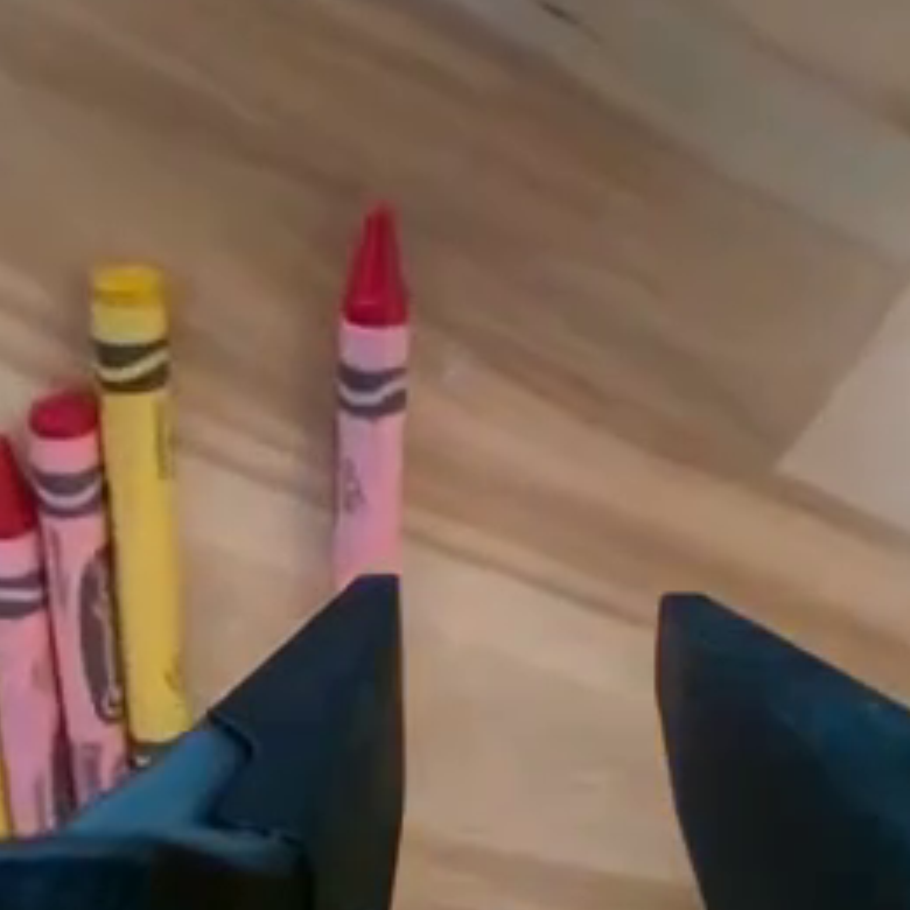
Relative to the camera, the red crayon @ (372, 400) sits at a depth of 14.2 centimeters.
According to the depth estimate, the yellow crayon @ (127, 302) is 13.3 centimeters from the camera.
